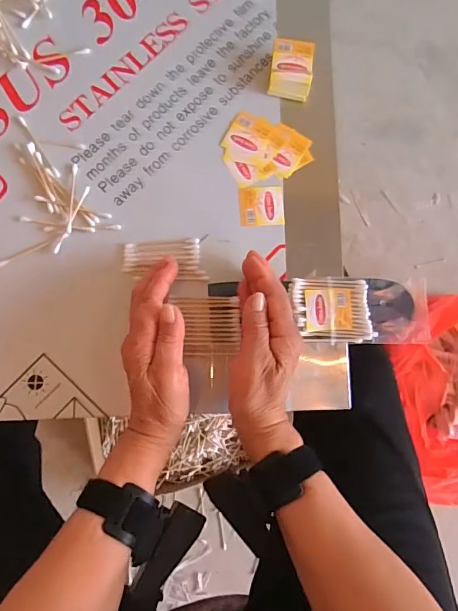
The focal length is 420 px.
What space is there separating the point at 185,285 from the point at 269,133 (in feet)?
0.58

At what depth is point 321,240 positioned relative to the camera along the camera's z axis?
0.42m

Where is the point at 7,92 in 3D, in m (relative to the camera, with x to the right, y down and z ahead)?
(-0.218, -0.210, 0.410)

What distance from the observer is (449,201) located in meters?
0.92

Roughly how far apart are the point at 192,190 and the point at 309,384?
8.67 inches

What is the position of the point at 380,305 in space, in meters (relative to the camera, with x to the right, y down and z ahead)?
(0.144, 0.000, 0.397)

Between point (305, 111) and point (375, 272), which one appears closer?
point (305, 111)

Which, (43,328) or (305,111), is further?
(305,111)

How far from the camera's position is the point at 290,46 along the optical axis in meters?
0.41

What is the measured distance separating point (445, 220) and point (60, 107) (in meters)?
0.81

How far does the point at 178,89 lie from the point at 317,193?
0.574ft

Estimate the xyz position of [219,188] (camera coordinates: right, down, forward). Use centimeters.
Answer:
(-0.9, -11.6, 41.3)

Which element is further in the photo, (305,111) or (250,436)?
(305,111)

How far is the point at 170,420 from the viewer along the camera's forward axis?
1.038 feet

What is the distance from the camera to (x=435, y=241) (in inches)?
35.64

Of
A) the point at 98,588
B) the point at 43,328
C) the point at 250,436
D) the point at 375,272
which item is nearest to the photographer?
the point at 98,588

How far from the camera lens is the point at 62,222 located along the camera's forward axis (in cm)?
39.9

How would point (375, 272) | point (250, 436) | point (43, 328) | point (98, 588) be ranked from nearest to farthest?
point (98, 588) < point (250, 436) < point (43, 328) < point (375, 272)

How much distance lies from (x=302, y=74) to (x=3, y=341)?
385 millimetres

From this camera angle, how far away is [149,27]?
0.43m

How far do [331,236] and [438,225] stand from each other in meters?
0.61

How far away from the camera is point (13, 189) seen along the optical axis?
40.0 cm

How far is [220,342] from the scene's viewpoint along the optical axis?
392 mm
